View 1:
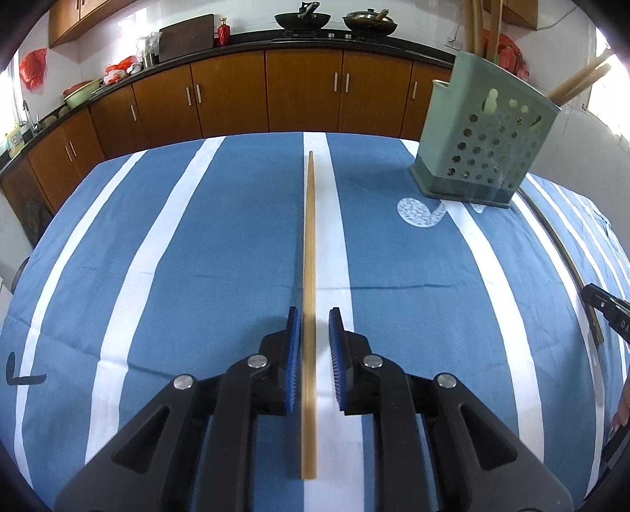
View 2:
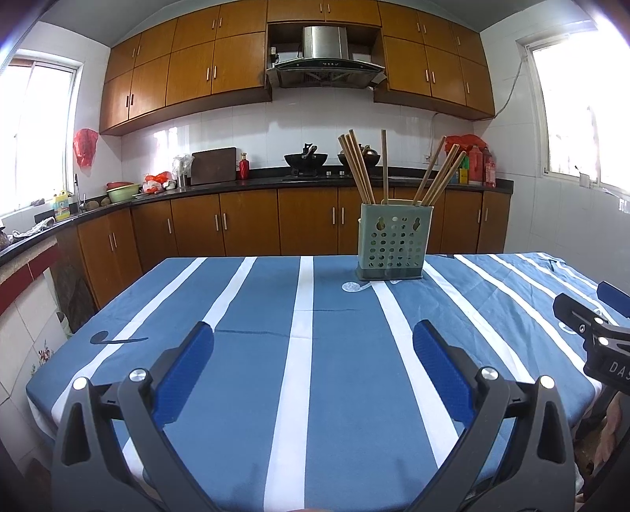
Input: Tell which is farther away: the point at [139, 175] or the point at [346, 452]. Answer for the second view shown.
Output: point at [139, 175]
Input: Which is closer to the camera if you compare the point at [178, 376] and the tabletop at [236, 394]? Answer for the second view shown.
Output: point at [178, 376]
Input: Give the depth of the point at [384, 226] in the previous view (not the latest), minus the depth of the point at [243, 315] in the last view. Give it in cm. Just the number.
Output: -15.2
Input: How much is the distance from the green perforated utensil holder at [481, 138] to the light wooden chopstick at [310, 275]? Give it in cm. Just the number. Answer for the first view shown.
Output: 17.8
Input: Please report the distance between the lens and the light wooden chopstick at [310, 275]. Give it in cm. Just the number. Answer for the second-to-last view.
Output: 13.8
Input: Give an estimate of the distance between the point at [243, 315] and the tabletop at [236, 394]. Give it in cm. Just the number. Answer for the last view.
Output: 14.1
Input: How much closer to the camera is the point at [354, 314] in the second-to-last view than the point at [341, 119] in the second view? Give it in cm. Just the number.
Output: 162.2
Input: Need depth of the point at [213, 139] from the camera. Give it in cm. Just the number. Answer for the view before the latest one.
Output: 26.4
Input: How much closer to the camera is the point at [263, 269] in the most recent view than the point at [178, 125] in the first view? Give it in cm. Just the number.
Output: 52.5
